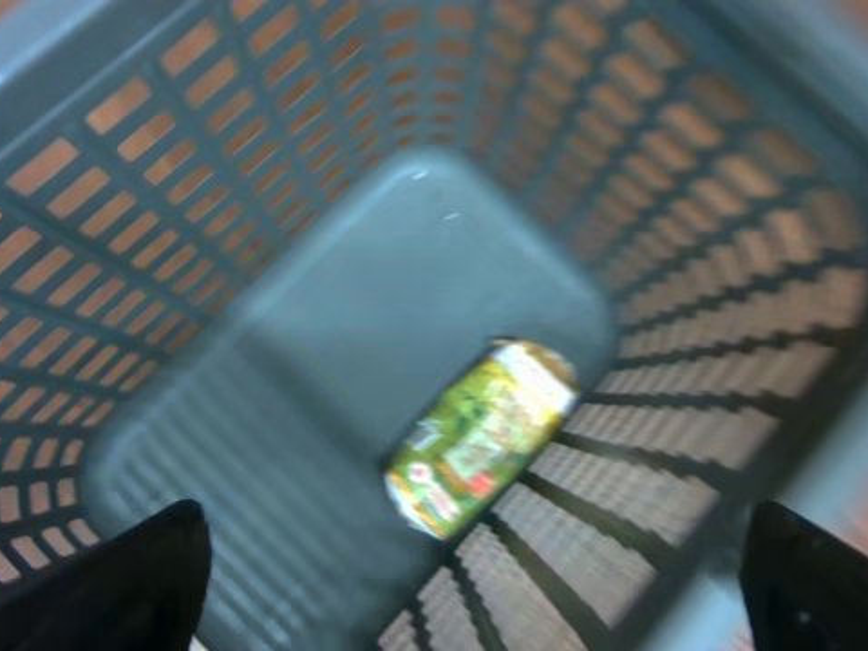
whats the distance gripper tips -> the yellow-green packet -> 30.8 centimetres away.
